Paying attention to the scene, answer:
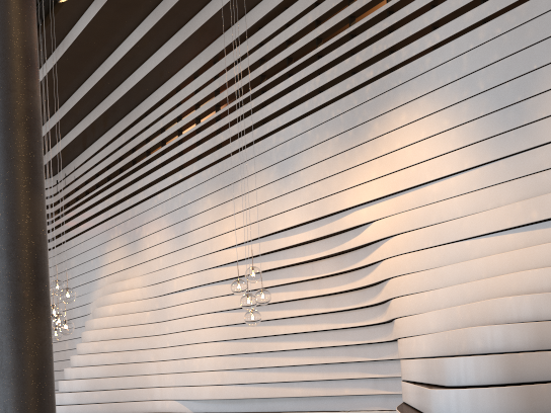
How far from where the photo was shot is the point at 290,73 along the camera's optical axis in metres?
9.64

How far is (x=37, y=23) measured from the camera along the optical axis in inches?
476

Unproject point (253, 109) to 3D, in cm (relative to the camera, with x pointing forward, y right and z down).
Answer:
(1023, -24, -107)

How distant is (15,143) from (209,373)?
6101 millimetres

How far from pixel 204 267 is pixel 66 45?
354cm

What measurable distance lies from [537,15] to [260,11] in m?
4.18

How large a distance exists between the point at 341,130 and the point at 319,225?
1.00m

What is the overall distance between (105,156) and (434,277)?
885 centimetres

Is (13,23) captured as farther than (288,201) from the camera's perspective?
No

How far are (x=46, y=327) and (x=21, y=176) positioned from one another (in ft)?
3.01

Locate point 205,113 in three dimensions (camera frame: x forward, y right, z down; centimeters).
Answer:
(1156, -89, -115)

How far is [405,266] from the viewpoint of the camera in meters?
7.61

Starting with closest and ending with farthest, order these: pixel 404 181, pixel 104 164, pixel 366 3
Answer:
pixel 404 181, pixel 366 3, pixel 104 164

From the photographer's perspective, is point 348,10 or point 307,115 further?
point 307,115

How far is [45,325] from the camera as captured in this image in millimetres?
5401

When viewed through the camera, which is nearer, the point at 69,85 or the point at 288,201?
the point at 288,201

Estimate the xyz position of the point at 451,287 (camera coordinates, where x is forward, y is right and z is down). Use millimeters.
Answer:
(6781, 1345, 622)

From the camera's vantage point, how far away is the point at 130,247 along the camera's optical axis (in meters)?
13.4

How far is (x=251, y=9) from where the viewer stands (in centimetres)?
1027

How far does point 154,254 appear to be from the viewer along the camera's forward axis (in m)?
12.6

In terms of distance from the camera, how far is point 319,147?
8.89m

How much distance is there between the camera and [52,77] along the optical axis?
13195 millimetres

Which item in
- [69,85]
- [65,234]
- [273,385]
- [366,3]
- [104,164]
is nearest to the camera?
[366,3]
